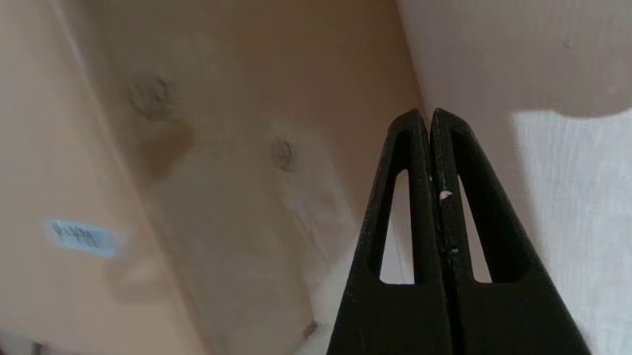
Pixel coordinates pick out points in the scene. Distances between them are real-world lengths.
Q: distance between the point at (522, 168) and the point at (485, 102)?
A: 1.5 inches
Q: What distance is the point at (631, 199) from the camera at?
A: 8.8 inches
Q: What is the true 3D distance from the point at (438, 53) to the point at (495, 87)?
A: 1.2 inches
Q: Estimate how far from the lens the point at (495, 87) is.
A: 9.1 inches
